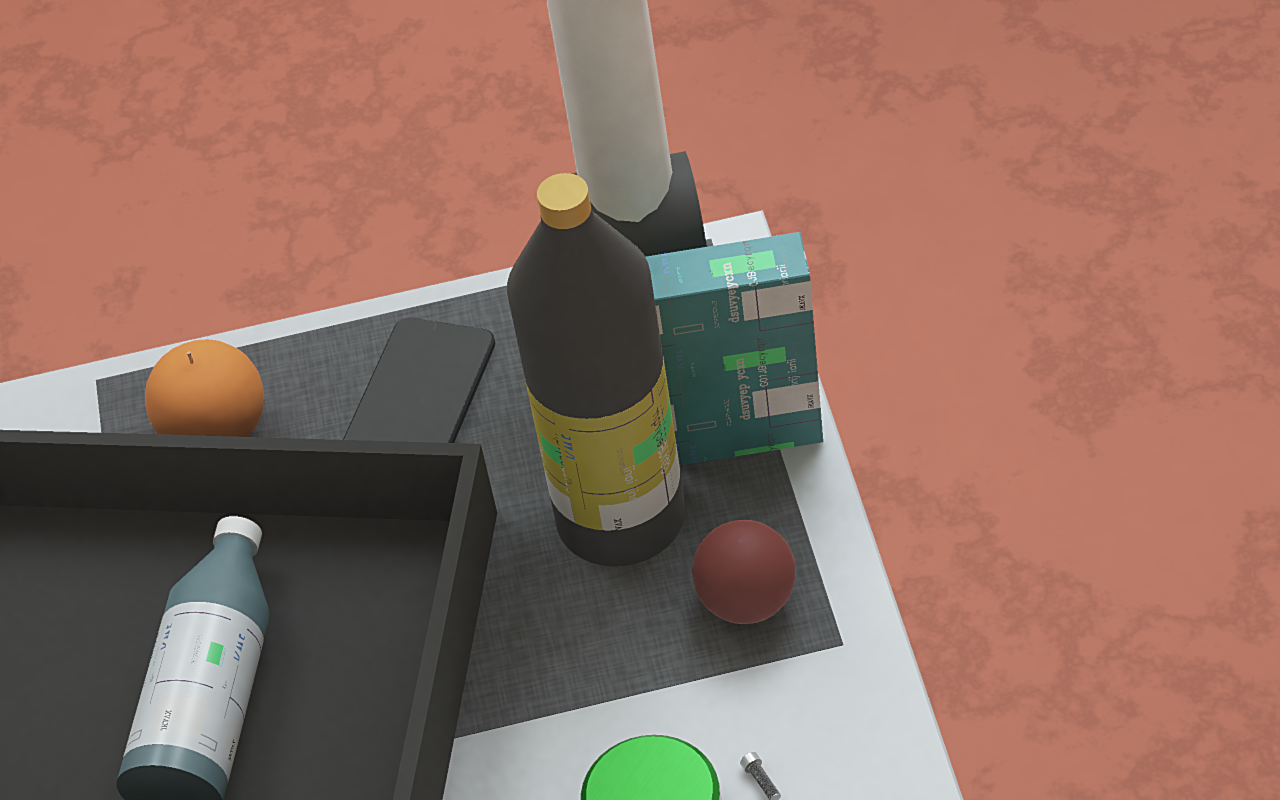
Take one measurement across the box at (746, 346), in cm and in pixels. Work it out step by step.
Physical size ≈ 9.9 cm
Opposite edges: (664, 360), (814, 336)
Size in pixels = √((814 - 664)² + (360 - 336)²) = 152 px
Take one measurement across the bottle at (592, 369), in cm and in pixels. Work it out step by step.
Physical size ≈ 8.6 cm
Opposite edges: (526, 383), (662, 355)
Size in pixels = √((662 - 526)² + (383 - 355)²) = 139 px
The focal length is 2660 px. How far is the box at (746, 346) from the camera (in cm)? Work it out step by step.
Distance from the camera = focal length · physical size / size in pixels = 2660 · 9.9 / 152 = 173.2 cm
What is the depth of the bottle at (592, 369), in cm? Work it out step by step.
Distance from the camera = focal length · physical size / size in pixels = 2660 · 8.6 / 139 = 164.6 cm
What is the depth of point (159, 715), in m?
1.642
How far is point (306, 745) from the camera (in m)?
1.695
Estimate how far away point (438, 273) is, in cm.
292.4
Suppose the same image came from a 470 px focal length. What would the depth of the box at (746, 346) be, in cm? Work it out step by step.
Distance from the camera = focal length · physical size / size in pixels = 470 · 9.9 / 152 = 30.6 cm
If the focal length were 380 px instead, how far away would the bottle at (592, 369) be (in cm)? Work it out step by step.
Distance from the camera = focal length · physical size / size in pixels = 380 · 8.6 / 139 = 23.5 cm
